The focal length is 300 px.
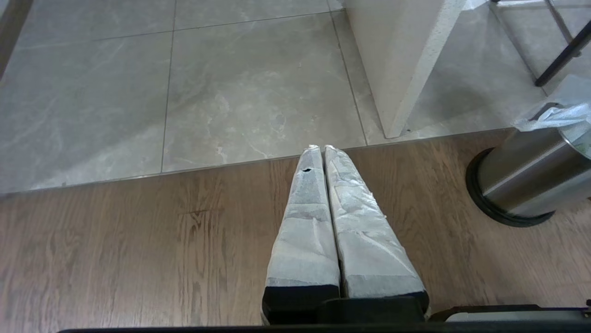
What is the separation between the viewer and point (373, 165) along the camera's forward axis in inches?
33.87

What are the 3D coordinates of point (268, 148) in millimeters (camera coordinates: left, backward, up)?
(76, -895, 71)

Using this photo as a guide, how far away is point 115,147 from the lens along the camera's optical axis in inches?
35.90

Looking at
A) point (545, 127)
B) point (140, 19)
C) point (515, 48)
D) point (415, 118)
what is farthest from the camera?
point (140, 19)

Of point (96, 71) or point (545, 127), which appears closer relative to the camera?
point (545, 127)

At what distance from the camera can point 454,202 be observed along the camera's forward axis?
80.5 centimetres

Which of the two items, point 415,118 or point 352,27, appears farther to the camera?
point 352,27

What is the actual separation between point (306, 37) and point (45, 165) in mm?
942

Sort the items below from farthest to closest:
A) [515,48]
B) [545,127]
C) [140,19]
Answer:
[140,19] > [515,48] > [545,127]

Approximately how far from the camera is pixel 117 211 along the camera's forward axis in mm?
823

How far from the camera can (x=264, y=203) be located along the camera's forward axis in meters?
0.82

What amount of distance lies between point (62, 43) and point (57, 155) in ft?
1.68

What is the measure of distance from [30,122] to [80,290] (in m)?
0.60

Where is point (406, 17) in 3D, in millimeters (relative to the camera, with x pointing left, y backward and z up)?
(-244, -650, 338)

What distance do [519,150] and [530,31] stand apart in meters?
0.75

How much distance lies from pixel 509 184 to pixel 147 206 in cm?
91.2

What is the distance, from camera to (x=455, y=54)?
3.388 feet

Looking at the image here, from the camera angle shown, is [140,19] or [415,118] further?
[140,19]

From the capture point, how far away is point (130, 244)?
0.78 metres

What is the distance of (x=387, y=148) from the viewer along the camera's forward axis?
0.88 metres

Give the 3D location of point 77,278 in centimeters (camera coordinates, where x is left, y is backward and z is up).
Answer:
(54.6, -75.2, -26.6)

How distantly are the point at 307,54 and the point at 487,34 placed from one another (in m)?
0.65

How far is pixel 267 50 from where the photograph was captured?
1.08 meters
